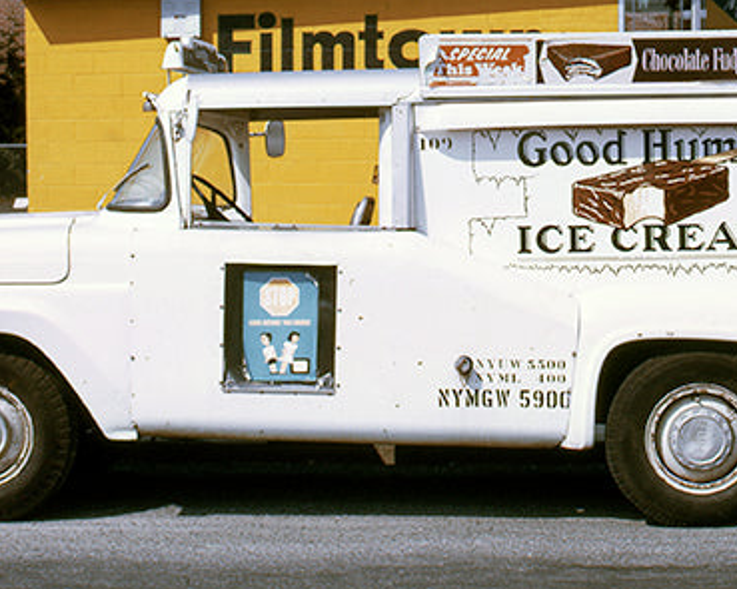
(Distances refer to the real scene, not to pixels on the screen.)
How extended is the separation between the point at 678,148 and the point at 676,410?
4.31 ft

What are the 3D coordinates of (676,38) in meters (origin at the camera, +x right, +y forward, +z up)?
(1.56, 6.92, 1.29)

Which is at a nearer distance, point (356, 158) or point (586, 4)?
point (356, 158)

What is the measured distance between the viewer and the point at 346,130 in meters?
8.73

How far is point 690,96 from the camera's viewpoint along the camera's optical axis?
6.94m

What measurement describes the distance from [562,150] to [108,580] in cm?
298

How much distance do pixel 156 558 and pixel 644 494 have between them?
238 centimetres

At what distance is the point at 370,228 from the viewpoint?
708cm

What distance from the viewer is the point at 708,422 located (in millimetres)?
6867

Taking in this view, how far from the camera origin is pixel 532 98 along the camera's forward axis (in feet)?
23.1

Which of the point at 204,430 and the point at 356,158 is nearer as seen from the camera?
the point at 204,430

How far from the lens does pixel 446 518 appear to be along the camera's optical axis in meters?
7.42

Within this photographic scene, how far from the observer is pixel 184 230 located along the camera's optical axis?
7.21 metres

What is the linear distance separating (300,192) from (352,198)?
1257 millimetres

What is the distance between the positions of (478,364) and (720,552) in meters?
1.46

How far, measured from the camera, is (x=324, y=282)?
702 centimetres

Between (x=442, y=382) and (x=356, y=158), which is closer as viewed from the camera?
(x=442, y=382)

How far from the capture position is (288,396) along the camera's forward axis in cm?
706

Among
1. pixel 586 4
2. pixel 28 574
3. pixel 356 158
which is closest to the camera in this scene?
pixel 28 574

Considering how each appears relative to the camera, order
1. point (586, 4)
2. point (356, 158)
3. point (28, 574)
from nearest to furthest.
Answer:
point (28, 574) < point (356, 158) < point (586, 4)

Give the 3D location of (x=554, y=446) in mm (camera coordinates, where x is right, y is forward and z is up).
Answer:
(935, 7043, -763)

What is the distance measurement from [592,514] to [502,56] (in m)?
2.46

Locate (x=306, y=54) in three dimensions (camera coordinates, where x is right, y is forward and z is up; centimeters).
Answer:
(-64, 1447, 249)
